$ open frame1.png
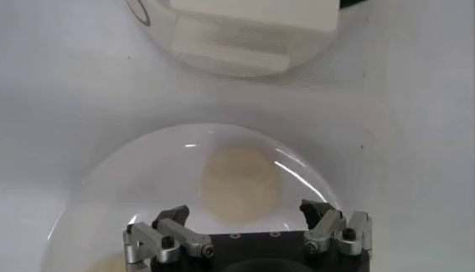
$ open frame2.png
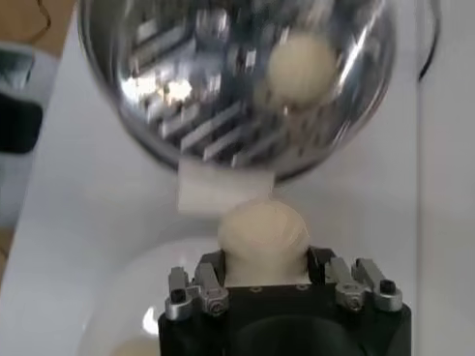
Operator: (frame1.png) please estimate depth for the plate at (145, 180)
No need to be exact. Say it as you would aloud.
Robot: twenty-nine centimetres
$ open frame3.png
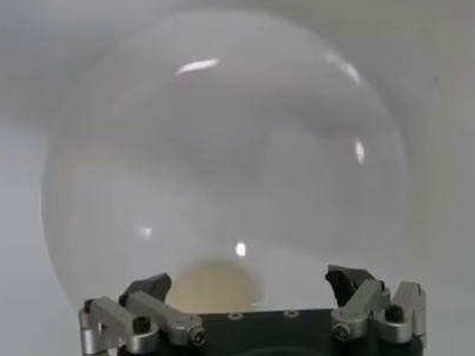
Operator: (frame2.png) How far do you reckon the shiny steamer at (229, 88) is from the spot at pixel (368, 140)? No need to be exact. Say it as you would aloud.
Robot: thirty centimetres
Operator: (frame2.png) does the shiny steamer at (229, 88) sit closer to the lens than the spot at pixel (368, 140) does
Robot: yes
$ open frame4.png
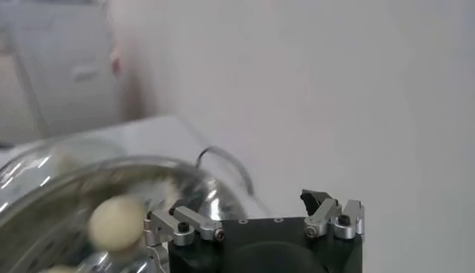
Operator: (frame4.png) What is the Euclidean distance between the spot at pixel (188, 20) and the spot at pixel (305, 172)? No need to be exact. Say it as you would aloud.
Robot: fifty centimetres
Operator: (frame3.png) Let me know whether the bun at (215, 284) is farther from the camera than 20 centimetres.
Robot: yes
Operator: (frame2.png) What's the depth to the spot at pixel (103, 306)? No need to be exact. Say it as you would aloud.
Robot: forty-three centimetres
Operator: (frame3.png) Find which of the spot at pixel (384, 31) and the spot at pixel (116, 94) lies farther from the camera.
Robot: the spot at pixel (384, 31)
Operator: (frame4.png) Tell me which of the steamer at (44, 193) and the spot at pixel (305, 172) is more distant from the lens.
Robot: the spot at pixel (305, 172)
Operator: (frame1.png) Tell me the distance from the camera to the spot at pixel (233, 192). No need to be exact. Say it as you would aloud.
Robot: thirty centimetres
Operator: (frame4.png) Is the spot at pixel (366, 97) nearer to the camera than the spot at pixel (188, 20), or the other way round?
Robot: the spot at pixel (366, 97)
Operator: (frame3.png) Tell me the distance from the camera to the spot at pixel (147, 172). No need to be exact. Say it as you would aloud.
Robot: thirty-four centimetres
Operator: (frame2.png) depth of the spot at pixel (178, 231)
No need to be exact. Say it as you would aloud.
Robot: forty-seven centimetres
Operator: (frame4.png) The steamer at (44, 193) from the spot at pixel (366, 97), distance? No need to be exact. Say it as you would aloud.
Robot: forty-seven centimetres
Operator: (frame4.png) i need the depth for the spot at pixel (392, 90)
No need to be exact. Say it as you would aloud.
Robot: thirty-one centimetres
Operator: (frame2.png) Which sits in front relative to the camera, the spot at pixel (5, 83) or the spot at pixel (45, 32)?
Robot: the spot at pixel (5, 83)
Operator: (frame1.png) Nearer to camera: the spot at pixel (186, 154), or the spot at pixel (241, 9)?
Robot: the spot at pixel (241, 9)
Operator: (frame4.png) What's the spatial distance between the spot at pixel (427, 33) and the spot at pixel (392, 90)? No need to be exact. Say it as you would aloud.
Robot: seven centimetres
